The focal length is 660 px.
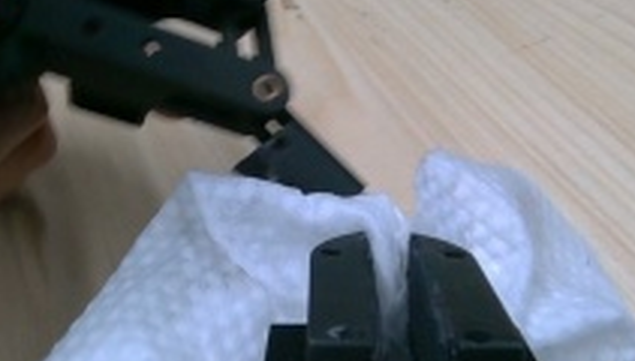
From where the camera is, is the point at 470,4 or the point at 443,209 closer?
the point at 443,209

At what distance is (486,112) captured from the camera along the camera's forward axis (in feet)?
0.719

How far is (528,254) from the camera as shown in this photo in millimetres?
96

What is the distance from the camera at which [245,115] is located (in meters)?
0.130

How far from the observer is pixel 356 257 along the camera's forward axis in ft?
0.282

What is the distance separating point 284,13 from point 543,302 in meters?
0.199

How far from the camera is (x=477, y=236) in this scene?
97mm

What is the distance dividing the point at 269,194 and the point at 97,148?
0.469 ft

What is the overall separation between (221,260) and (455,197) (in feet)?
0.119

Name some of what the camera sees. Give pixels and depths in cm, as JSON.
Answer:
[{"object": "cloth", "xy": [182, 317], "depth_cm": 8.8}]

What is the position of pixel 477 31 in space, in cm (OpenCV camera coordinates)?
(6.0, -5.6, 25.2)

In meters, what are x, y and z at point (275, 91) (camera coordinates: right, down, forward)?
(-0.008, -0.017, 0.131)

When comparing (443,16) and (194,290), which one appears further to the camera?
(443,16)

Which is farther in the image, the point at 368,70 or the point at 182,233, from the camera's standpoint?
the point at 368,70

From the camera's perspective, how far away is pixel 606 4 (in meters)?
0.260

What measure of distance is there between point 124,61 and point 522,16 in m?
0.183

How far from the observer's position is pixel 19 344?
0.167 metres

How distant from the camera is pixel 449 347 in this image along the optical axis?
0.069 meters
